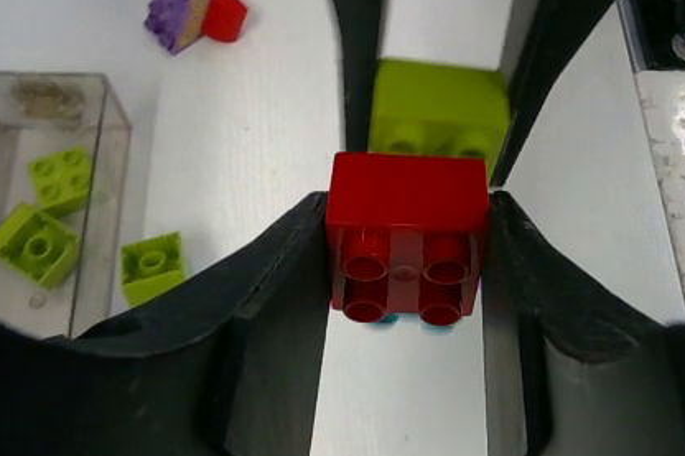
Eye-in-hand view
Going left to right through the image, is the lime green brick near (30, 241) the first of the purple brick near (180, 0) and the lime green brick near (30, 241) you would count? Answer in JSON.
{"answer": "yes"}
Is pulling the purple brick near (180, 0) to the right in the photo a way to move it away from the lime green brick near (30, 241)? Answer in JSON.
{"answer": "yes"}
